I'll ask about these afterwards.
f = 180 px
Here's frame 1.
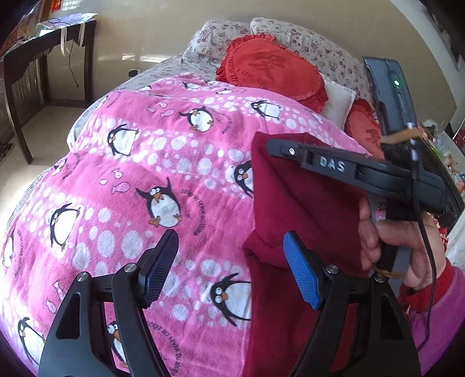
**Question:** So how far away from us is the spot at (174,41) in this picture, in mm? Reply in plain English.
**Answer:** Maybe 821 mm.

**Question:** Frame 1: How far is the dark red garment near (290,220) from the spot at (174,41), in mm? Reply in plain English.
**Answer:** About 1258 mm.

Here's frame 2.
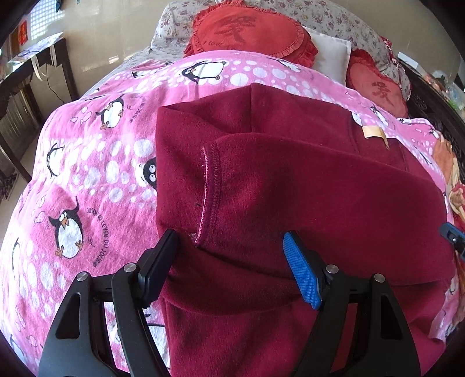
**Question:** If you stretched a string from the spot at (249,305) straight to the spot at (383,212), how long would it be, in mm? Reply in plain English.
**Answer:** About 127 mm apart.

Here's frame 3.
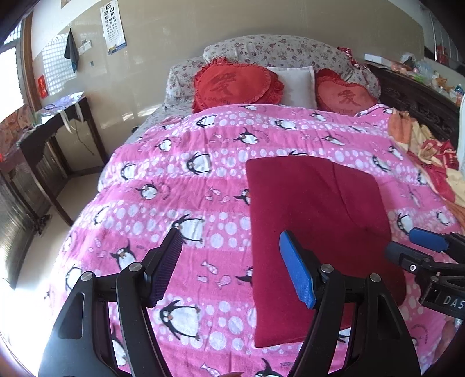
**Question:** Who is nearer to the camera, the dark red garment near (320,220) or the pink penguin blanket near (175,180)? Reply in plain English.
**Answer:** The dark red garment is nearer the lens.

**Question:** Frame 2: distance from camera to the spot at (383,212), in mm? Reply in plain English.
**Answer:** Its depth is about 106 mm.

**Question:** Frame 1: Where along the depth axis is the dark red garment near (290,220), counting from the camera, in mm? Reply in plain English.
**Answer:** I'd say 175 mm.

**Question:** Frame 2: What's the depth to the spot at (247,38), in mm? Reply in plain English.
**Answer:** Around 385 mm.

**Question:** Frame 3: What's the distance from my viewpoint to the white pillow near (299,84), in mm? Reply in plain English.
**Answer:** 716 mm from the camera.

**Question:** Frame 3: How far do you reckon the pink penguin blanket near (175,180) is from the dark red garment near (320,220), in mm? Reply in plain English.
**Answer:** It's about 269 mm.

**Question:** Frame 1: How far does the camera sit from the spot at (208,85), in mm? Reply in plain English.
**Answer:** Its depth is about 478 mm.

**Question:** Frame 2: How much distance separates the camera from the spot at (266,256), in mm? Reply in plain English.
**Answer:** About 107 mm from the camera.

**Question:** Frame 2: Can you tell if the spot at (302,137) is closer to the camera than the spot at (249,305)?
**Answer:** no

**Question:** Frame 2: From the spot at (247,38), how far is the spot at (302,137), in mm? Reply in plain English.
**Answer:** Estimated: 479 mm.

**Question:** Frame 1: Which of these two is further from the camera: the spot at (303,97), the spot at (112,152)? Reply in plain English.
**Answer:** Farther: the spot at (303,97)

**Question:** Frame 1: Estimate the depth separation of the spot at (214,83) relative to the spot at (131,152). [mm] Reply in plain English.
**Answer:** Estimated 284 mm.

